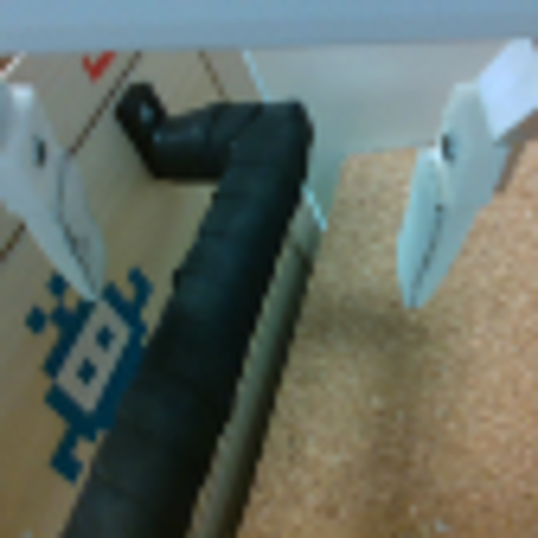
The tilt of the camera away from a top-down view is 48°.
